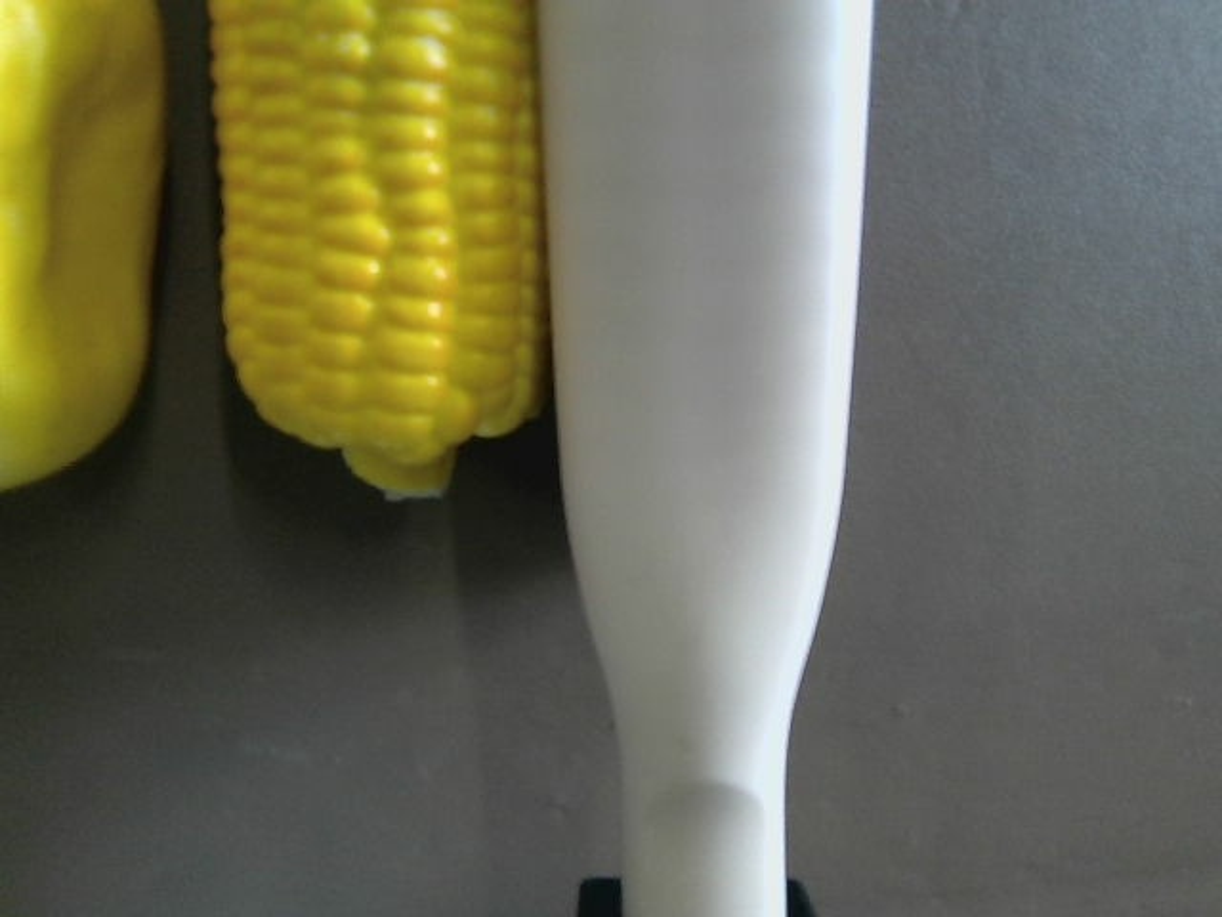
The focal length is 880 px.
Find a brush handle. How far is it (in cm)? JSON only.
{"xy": [707, 119], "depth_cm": 10.3}
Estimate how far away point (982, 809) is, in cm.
21.4
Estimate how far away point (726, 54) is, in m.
0.101
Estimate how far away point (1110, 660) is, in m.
0.207
